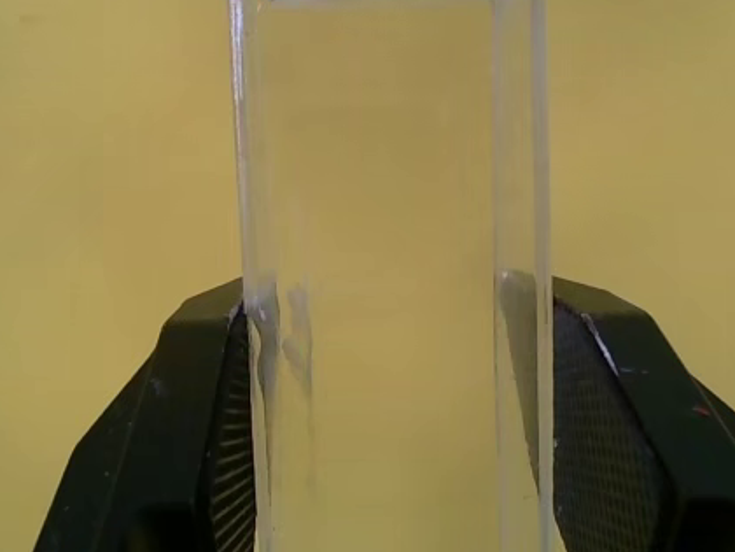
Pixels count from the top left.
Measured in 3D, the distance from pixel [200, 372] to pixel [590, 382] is 4.0 cm.
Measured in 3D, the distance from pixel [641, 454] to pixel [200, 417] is 4.1 cm.
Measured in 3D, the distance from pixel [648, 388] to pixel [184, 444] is 4.4 cm.
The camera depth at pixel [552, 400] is 8.4 cm.
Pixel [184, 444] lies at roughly 6.3 cm from the camera.
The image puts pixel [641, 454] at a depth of 6.4 cm.
